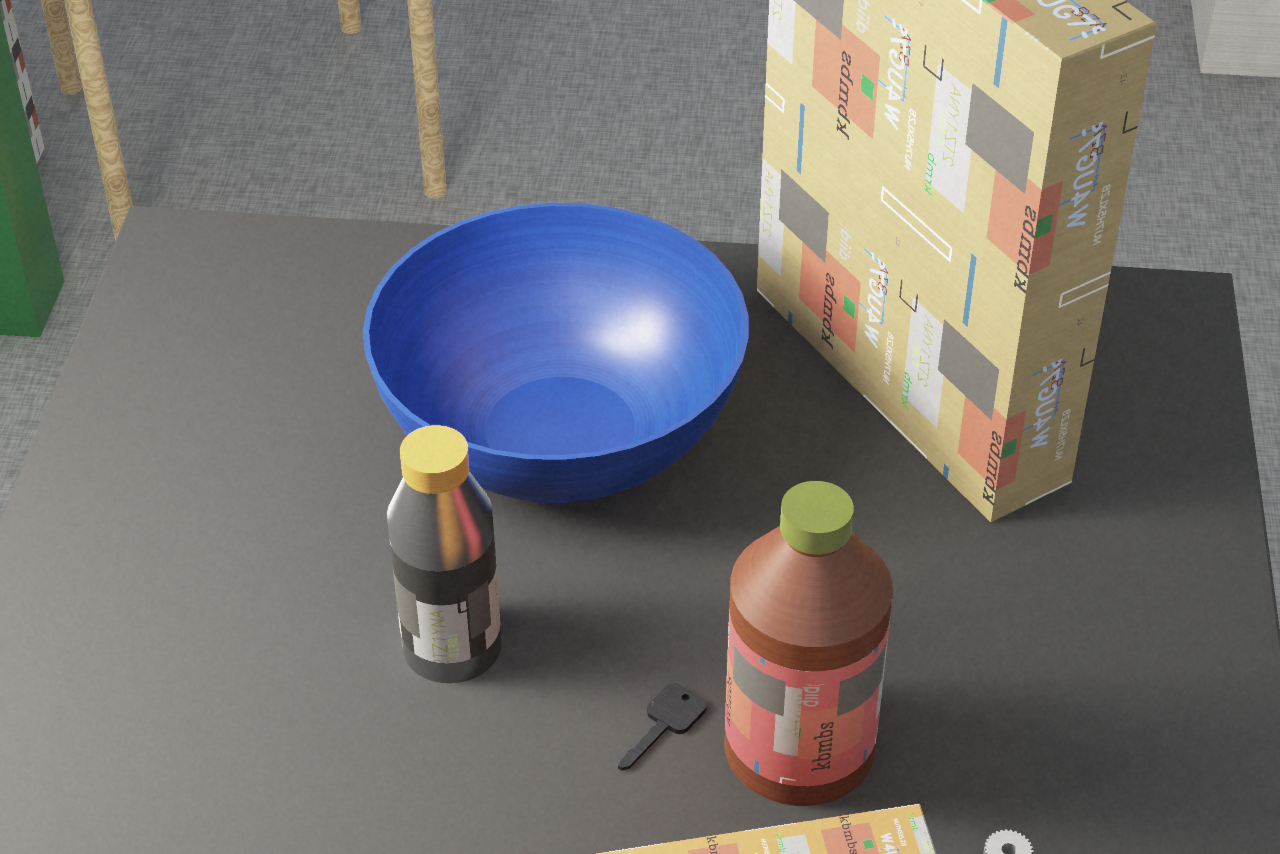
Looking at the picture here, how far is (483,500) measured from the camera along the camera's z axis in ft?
3.368

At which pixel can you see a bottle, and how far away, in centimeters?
(444,560), 102.0 centimeters

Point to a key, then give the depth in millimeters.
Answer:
(667, 718), 1061 millimeters

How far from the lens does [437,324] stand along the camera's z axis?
1.210 m

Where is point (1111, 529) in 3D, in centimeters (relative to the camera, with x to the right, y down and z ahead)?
(23.9, 5.2, 115.1)

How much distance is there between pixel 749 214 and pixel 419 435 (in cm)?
180.2

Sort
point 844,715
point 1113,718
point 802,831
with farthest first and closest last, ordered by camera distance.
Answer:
point 1113,718 > point 844,715 > point 802,831

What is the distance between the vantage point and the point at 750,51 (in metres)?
3.025

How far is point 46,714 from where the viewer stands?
106.8 cm

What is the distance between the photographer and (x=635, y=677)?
3.553 ft

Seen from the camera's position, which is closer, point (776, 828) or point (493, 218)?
point (776, 828)

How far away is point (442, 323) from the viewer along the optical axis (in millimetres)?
1212

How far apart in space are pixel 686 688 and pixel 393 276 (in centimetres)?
27.1

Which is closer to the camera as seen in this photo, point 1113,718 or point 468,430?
point 1113,718

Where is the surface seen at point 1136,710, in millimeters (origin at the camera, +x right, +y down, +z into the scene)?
(234, 134, 1068)

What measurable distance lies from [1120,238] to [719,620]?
1.752m

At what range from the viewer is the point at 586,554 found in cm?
114.0

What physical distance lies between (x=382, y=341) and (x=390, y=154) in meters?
1.736

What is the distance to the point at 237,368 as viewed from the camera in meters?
1.239
